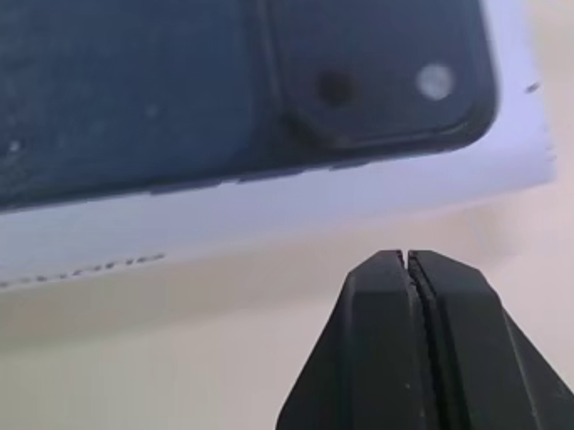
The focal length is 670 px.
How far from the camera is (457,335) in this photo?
0.227 ft

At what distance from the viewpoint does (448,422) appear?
0.063 meters

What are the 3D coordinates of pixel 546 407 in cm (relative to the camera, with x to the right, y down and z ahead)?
(2.6, 2.0, 6.5)

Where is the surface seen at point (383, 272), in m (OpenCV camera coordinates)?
(0.012, 0.007, 0.084)

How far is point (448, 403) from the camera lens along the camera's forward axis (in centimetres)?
6.4

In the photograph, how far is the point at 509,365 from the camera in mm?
67

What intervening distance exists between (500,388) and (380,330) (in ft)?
0.047

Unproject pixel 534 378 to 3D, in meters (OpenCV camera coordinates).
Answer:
(0.026, 0.017, 0.068)

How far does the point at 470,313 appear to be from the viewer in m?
0.073

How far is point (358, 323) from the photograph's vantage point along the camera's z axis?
7.3cm

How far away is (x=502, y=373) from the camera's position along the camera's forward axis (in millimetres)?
65

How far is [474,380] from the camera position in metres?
0.064

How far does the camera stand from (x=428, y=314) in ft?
0.245
